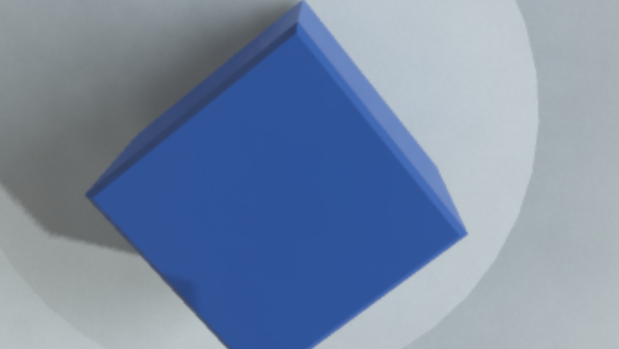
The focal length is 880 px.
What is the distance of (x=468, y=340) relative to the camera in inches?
8.66

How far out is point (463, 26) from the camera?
201 millimetres

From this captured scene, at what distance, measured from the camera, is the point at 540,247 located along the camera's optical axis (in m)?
0.21

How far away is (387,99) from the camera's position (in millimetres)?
206

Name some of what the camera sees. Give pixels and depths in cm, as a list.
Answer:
- block (279, 196): 16.0 cm

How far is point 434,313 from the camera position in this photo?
221 millimetres

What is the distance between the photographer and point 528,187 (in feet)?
0.69

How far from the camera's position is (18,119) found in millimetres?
209

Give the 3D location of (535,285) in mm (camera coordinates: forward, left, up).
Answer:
(214, -55, -27)

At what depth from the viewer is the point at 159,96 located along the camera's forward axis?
0.678ft

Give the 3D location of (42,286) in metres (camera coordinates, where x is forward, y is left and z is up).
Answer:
(0.220, 0.066, -0.028)
